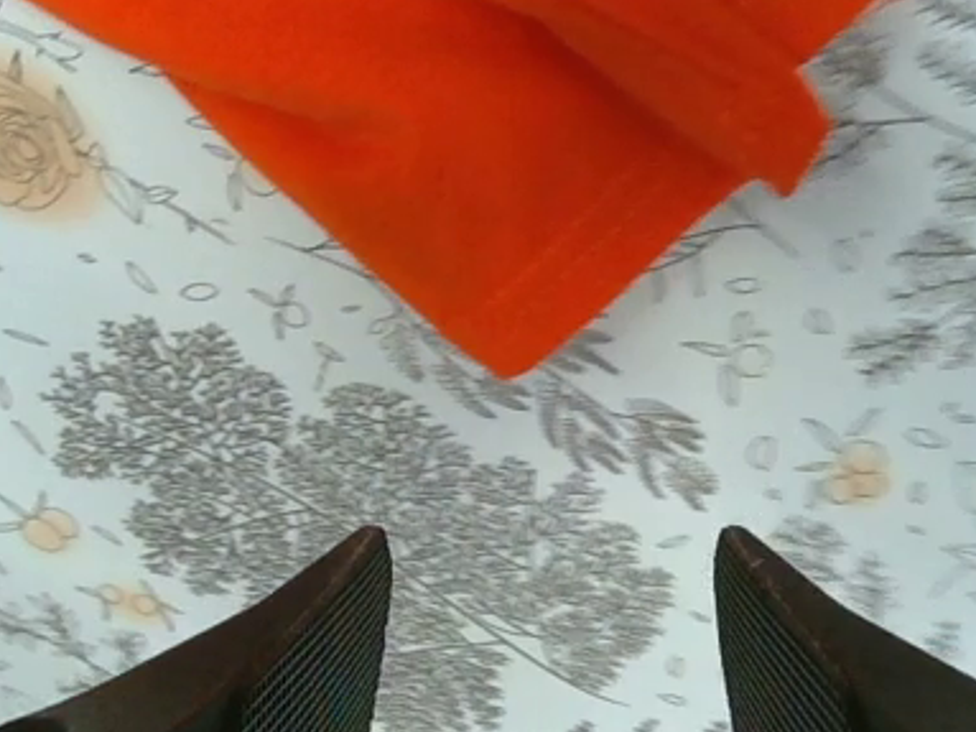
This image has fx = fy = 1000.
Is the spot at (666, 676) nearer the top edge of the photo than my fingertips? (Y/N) N.
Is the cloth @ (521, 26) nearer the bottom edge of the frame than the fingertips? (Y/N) N.
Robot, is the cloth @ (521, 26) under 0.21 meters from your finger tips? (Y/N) Y.
